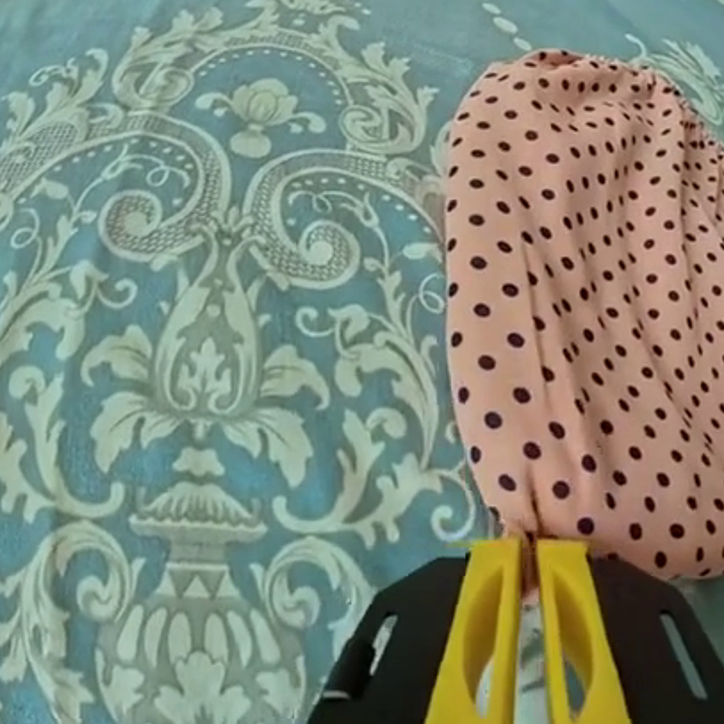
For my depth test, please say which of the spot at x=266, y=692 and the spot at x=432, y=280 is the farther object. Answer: That's the spot at x=432, y=280.
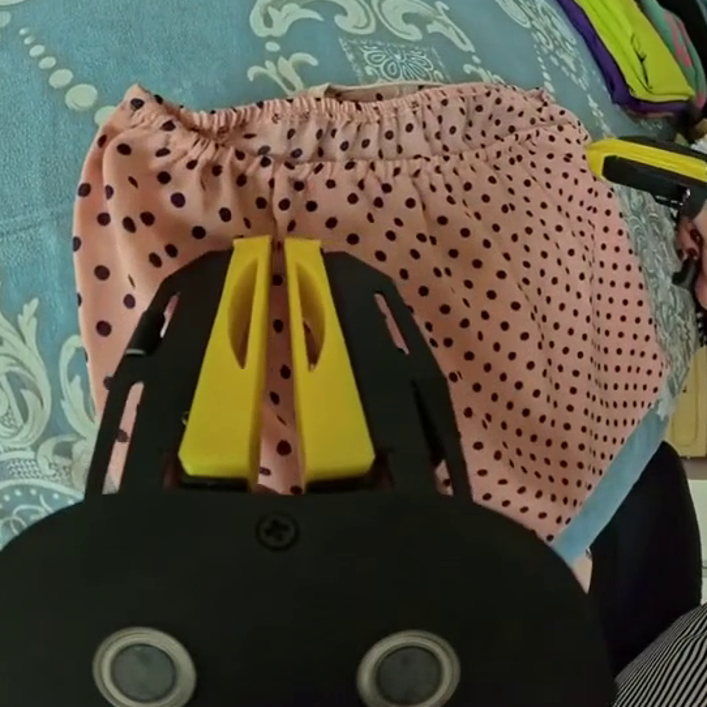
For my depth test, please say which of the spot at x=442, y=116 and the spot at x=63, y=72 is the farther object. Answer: That's the spot at x=442, y=116.
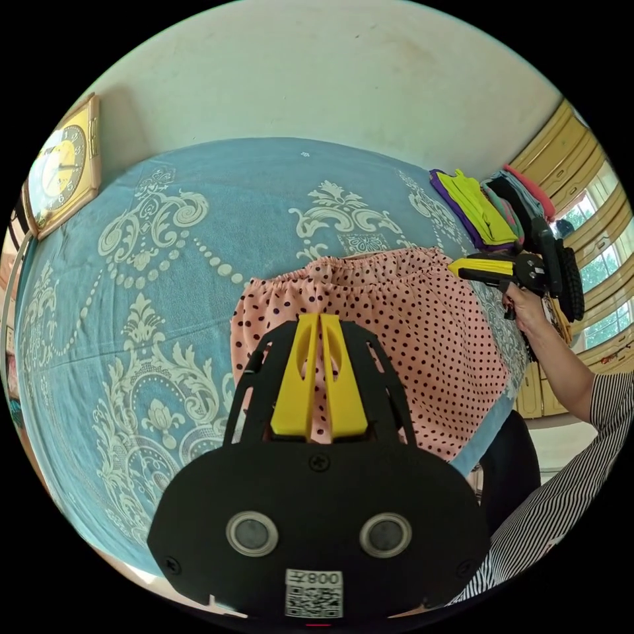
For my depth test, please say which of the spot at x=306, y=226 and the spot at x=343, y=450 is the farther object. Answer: That's the spot at x=306, y=226.
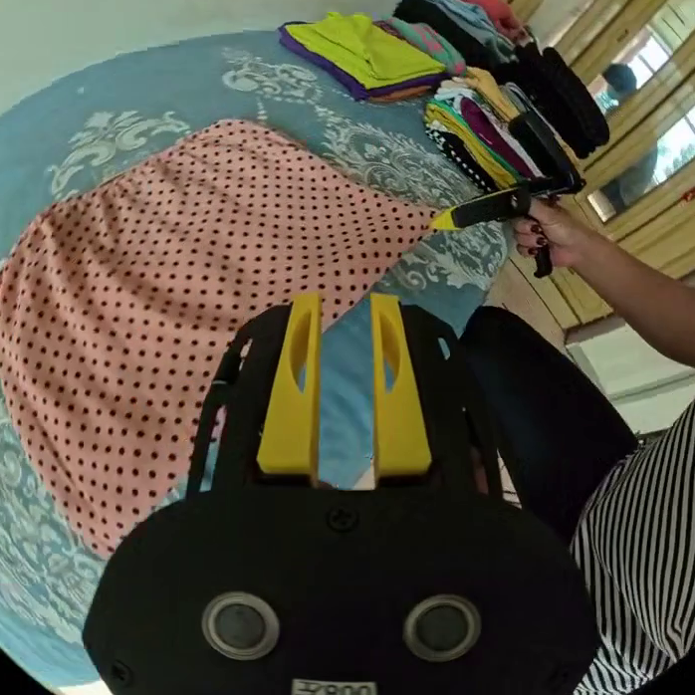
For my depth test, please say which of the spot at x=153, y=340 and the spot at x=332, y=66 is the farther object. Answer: That's the spot at x=332, y=66.
